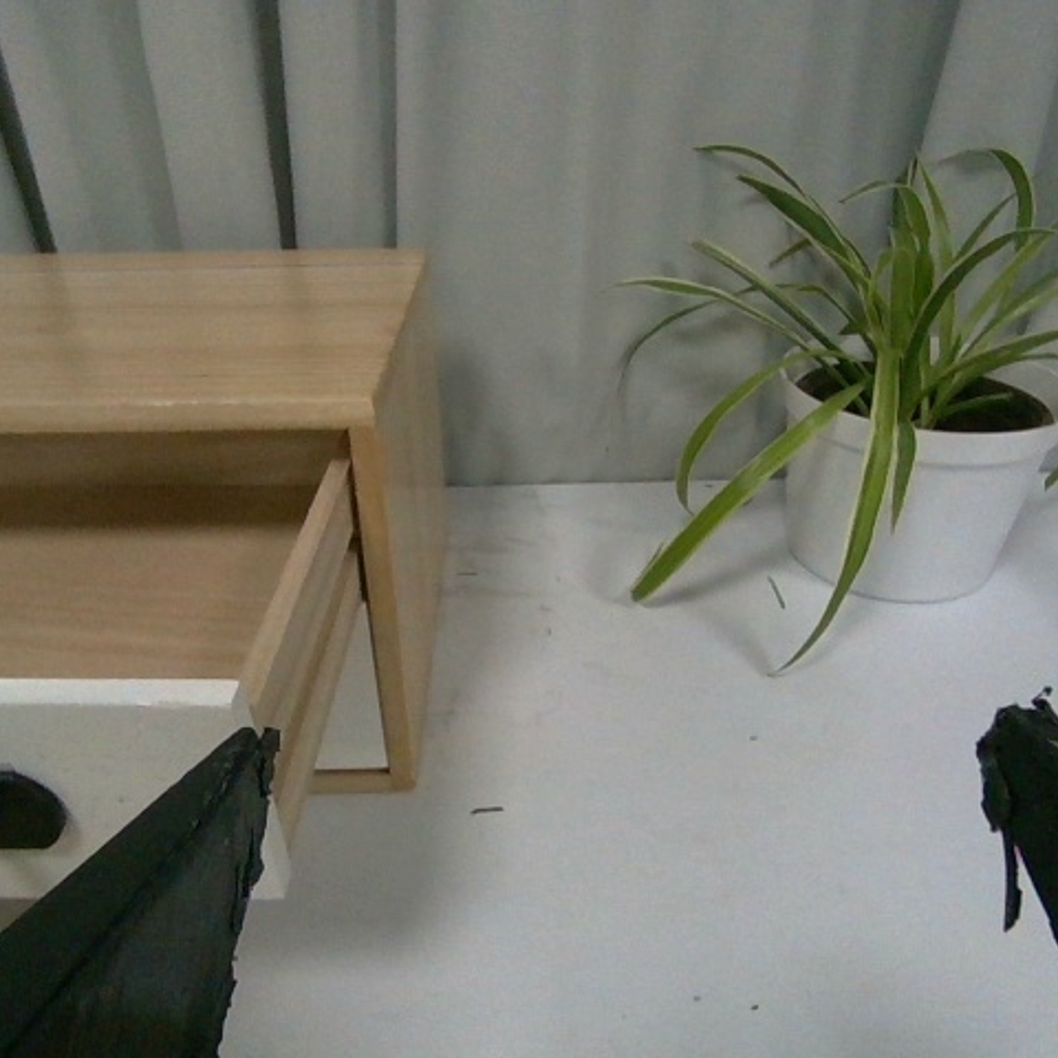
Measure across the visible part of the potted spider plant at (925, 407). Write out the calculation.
Physical size ≈ 27.9 cm
Edge pixels: (924, 597), (927, 165)
Size in the image = sqrt((927 - 924)^2 + (597 - 165)^2) = 432 px
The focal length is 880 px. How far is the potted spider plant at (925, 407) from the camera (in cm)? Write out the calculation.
Distance = focal length * physical size / size in the image = 880 * 27.9 / 432 = 56.8 cm
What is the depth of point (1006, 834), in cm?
9.8
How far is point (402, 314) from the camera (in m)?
0.424
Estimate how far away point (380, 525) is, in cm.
35.2
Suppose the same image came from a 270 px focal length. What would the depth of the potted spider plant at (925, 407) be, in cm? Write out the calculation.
Distance = focal length * physical size / size in the image = 270 * 27.9 / 432 = 17.4 cm
